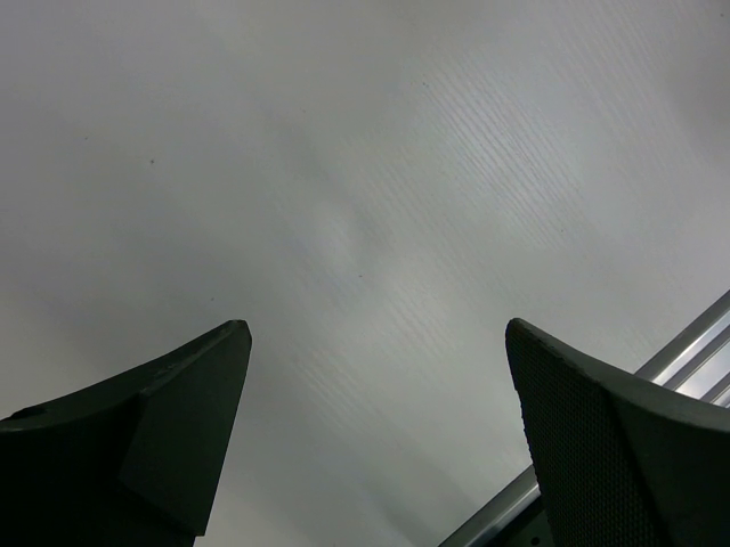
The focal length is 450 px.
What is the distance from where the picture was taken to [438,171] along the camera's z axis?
263 mm

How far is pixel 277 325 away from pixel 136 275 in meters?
0.08

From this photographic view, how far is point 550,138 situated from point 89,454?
27.7cm

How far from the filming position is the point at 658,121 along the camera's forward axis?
281 millimetres

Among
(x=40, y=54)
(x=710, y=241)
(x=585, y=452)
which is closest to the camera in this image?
(x=585, y=452)

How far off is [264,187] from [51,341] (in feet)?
0.47

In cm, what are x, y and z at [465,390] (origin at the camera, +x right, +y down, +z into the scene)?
(6.1, 7.5, 28.6)

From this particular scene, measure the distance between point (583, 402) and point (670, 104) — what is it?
27.5 centimetres

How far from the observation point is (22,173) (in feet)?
0.75

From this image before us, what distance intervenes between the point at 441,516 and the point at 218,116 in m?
0.29

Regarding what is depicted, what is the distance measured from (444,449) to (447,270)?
0.12 metres

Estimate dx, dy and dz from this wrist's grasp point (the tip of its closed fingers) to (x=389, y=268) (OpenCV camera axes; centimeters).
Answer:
(1.0, -2.3, 11.7)

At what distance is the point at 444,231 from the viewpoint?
0.27 meters

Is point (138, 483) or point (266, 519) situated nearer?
point (138, 483)

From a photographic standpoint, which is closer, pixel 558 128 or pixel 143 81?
pixel 143 81

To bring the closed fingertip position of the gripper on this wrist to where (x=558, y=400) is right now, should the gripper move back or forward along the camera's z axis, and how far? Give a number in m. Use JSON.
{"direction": "back", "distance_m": 0.044}

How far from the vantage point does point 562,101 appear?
0.27 meters

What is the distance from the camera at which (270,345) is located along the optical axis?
0.26 m

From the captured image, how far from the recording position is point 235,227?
24.9 centimetres

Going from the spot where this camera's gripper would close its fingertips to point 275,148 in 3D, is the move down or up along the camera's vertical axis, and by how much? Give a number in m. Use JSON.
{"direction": "up", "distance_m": 0.089}

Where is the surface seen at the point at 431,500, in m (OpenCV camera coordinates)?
(0.040, 0.151, 0.294)

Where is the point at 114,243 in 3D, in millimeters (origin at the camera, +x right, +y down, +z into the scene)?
(-139, -17, 240)

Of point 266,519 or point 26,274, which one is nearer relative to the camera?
point 26,274

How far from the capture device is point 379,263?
26.5 cm

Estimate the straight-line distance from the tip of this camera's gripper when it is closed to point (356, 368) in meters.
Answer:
0.13

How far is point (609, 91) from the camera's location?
273mm

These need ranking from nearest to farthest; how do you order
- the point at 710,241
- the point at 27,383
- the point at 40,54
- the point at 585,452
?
the point at 585,452
the point at 40,54
the point at 27,383
the point at 710,241
